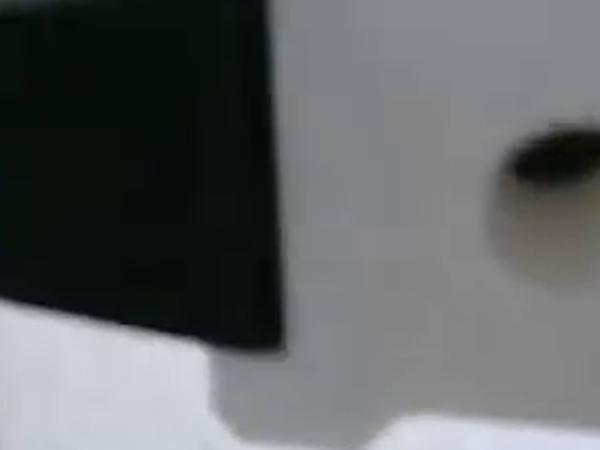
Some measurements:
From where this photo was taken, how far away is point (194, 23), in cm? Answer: 6.6
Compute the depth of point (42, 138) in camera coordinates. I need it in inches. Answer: 2.9
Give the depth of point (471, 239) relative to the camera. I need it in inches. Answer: 2.8
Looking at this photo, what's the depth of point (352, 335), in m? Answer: 0.075
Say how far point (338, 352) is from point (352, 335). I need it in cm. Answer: 0.2
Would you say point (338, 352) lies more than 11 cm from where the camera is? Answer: No
